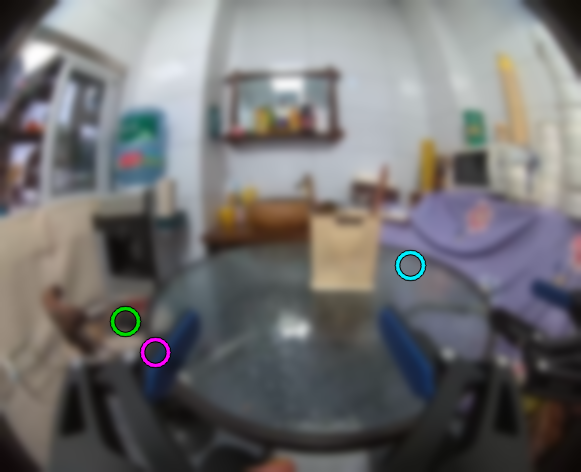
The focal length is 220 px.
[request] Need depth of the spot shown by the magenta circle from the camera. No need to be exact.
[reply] Looks like 71 millimetres.
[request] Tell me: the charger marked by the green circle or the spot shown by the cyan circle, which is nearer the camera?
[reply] That's the charger marked by the green circle.
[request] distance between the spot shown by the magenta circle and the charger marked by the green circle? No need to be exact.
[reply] Somewhere around 507 millimetres.
